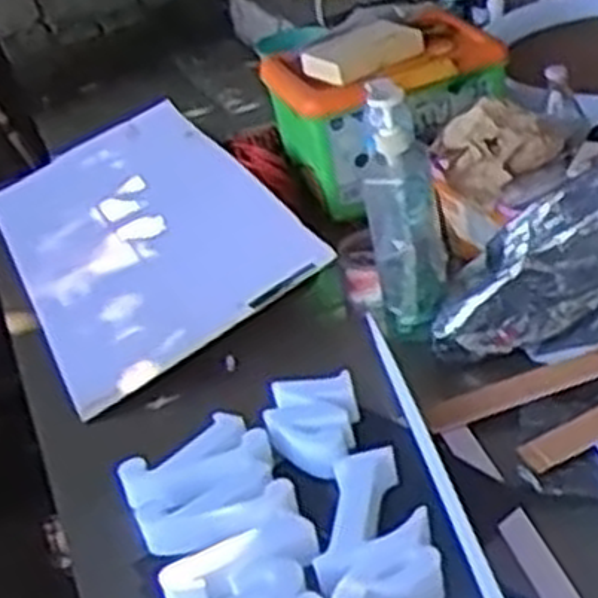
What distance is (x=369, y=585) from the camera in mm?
914

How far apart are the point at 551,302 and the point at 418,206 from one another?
0.177 metres

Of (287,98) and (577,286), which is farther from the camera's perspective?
(287,98)

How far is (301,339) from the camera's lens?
1.373 meters

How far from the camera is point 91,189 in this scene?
1.750 meters

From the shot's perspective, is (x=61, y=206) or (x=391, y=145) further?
(x=61, y=206)

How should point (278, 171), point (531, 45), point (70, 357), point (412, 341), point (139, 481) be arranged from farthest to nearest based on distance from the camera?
point (531, 45), point (278, 171), point (70, 357), point (412, 341), point (139, 481)

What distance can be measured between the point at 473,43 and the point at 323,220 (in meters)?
0.328

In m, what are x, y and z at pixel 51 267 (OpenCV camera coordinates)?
(-0.364, -0.049, 1.673)

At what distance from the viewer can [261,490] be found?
3.477 ft

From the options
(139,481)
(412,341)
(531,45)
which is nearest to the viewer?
(139,481)

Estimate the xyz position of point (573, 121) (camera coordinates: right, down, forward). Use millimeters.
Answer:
(364, -235, 1438)

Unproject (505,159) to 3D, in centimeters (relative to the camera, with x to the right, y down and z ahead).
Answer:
(23.9, -16.1, 127.1)

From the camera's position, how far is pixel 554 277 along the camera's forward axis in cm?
115.7

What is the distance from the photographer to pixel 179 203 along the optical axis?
1609mm

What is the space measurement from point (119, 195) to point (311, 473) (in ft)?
2.466

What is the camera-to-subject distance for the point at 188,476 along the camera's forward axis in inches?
43.25

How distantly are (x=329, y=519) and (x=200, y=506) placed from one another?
0.125 m

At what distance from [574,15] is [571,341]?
1.025 meters

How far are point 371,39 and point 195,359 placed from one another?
1.853ft

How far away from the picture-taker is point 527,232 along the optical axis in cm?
120.8

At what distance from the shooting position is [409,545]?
3.090 ft
